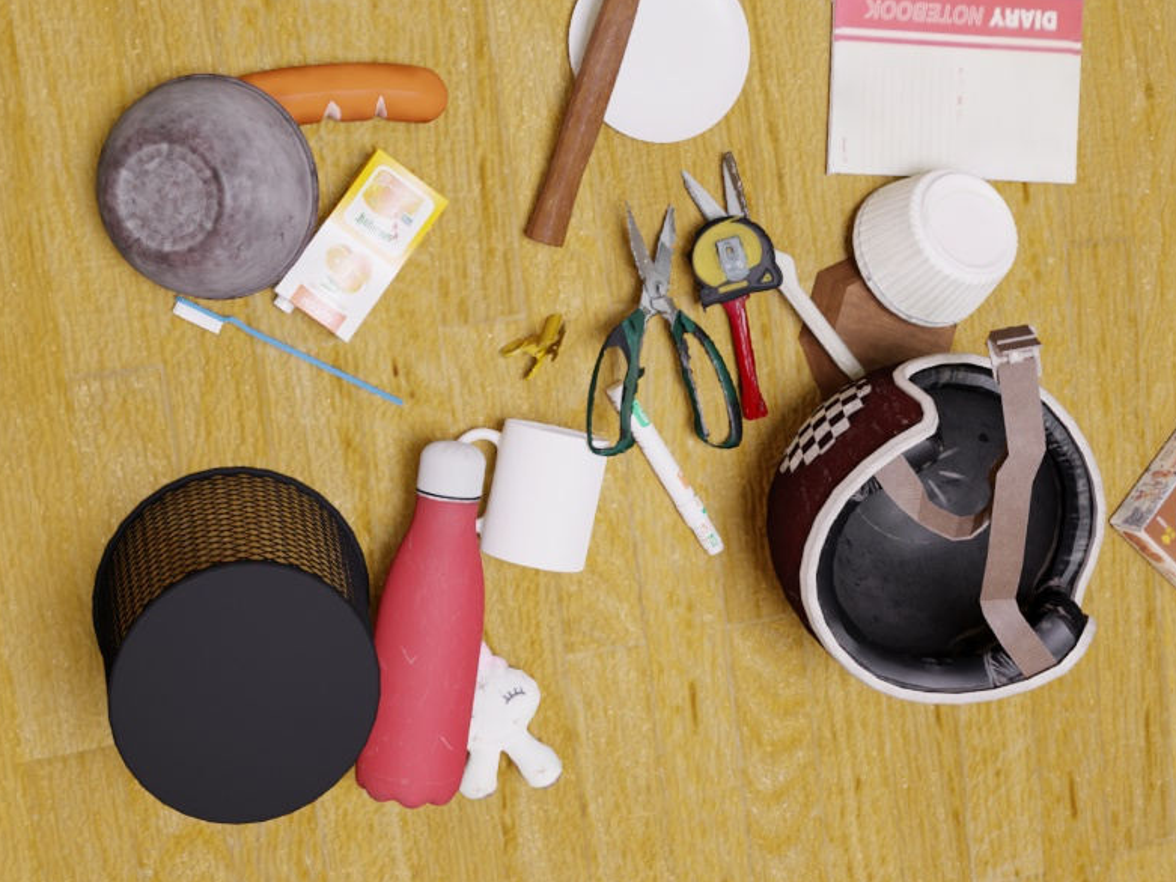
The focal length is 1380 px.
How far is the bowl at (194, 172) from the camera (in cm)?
85.7
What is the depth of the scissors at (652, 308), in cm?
98.3
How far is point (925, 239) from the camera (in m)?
0.968
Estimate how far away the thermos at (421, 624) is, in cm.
91.9
